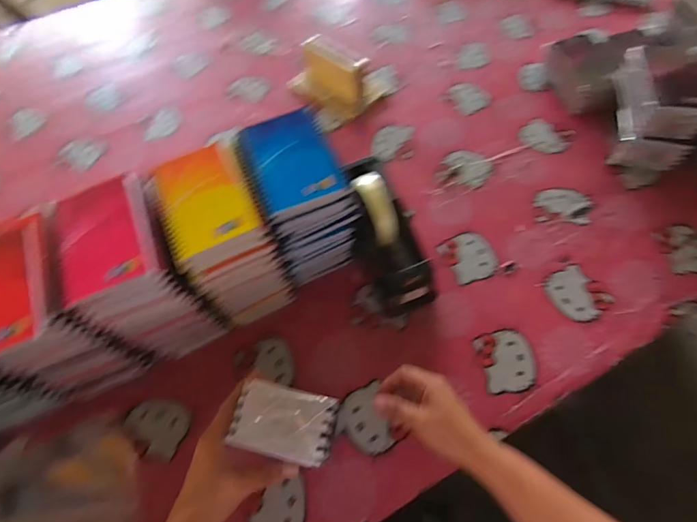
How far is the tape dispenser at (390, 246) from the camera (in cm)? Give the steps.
Opposite edges: (347, 165), (415, 309)
Actual span ≈ 20.9 cm
Span in the image = √((415 - 347)² + (309 - 165)²) = 159 px
Focal length ≈ 400 px
Distance = focal length × actual span / span in the image = 400 × 20.9 / 159 = 52.6 cm
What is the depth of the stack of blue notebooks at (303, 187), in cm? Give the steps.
Opposite edges: (270, 119), (334, 270)
Actual span ≈ 21.4 cm
Span in the image = √((334 - 270)² + (270 - 119)²) = 164 px
Distance = focal length × actual span / span in the image = 400 × 21.4 / 164 = 52.2 cm
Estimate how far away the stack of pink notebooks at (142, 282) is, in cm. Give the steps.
Opposite edges: (81, 192), (178, 358)
Actual span ≈ 23.1 cm
Span in the image = √((178 - 81)² + (358 - 192)²) = 192 px
Distance = focal length × actual span / span in the image = 400 × 23.1 / 192 = 48.1 cm
